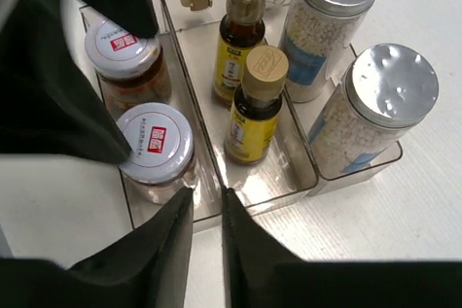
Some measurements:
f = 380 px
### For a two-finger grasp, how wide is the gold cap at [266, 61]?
26 mm

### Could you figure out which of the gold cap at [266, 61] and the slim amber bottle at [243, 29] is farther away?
The slim amber bottle

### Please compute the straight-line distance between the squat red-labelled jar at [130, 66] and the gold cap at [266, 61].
118 mm

